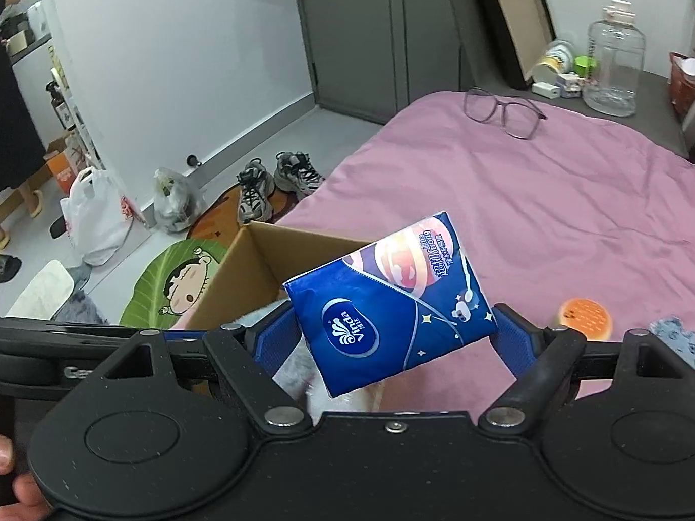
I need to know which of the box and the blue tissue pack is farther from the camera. the box
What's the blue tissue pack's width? around 6.3 cm
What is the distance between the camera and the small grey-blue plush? around 25.3 cm
